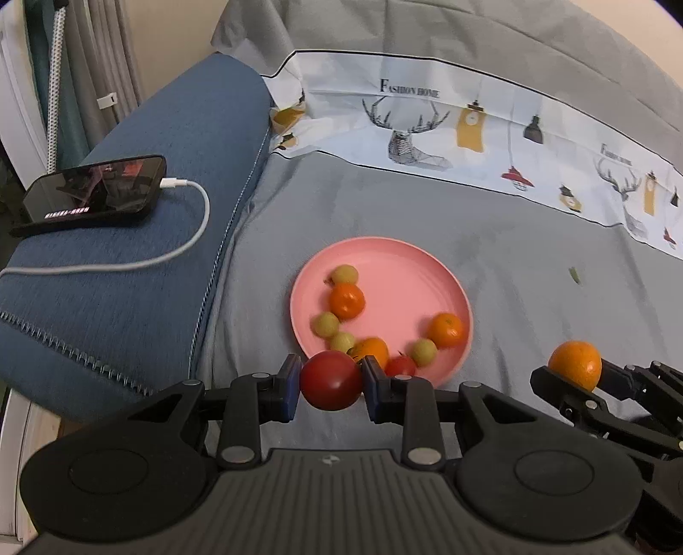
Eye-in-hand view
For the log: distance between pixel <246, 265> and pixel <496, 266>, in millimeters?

Close to 338 millimeters.

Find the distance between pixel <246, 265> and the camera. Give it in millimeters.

Somewhere near 355 millimeters.

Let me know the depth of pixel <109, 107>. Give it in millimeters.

Looks like 510 millimeters.

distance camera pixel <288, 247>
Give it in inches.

The camera is 15 inches from pixel <288, 247>.

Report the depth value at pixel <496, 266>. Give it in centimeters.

41 centimeters from the camera.

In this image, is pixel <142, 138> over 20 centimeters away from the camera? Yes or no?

Yes.

